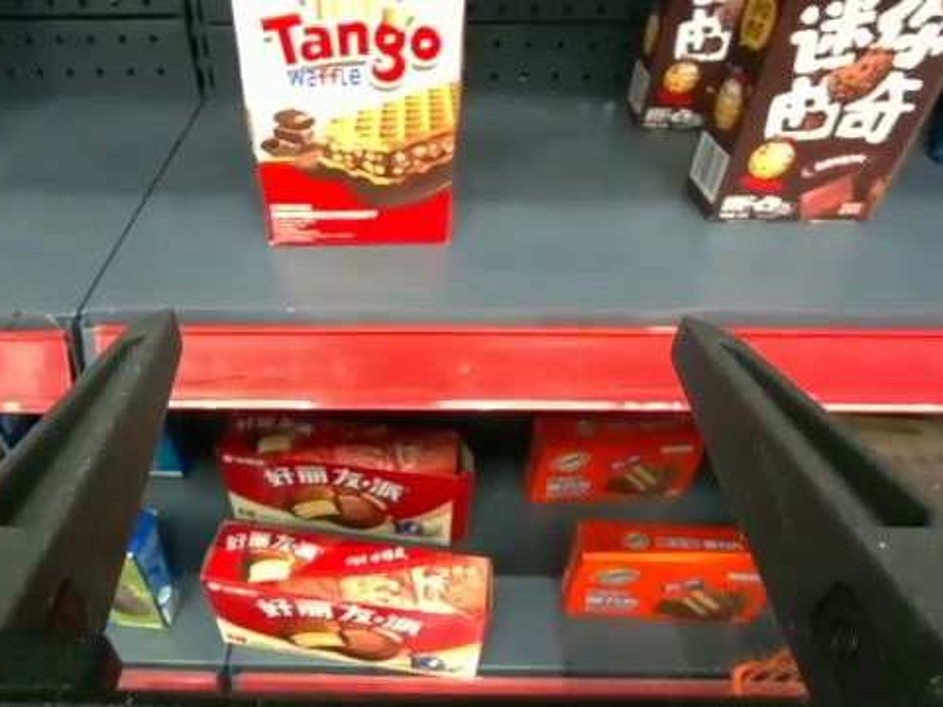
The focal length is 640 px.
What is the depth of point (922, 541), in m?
0.073
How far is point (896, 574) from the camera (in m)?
0.069
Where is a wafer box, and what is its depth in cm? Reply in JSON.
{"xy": [356, 118], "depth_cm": 29.8}
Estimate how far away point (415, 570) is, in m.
0.519
